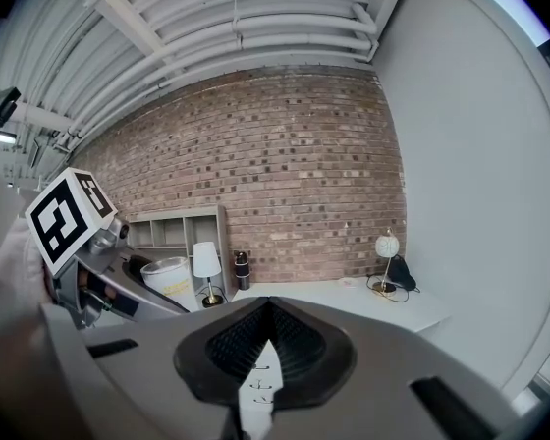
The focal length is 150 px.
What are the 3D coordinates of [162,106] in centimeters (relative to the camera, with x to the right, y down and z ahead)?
(-105.5, -110.3, 101.6)

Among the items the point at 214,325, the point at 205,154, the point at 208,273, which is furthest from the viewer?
the point at 205,154

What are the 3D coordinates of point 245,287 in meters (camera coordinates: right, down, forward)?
(-0.198, 0.449, 0.924)

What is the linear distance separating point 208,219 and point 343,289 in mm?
1029

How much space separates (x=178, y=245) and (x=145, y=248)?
1.022 feet

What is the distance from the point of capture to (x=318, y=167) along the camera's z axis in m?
0.967

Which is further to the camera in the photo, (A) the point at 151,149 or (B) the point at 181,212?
(A) the point at 151,149

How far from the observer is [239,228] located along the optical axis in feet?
3.356

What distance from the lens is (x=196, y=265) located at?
721mm

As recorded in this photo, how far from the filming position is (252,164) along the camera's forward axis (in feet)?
3.261

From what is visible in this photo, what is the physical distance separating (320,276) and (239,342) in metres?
1.054

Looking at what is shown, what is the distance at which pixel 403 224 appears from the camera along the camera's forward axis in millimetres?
945

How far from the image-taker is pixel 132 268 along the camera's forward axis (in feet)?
0.436

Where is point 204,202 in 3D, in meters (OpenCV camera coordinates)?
(-0.517, -0.130, 1.032)

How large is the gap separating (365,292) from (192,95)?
2006mm

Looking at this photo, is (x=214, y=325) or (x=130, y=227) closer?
(x=214, y=325)

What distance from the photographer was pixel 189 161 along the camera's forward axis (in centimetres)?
102.4

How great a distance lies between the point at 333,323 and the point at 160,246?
4.143 ft

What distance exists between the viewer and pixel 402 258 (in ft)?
2.870

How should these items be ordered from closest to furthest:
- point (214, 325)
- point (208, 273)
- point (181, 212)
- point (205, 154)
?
point (214, 325) < point (208, 273) < point (181, 212) < point (205, 154)

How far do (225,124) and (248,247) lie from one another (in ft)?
3.103

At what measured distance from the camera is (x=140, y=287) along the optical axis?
101 mm
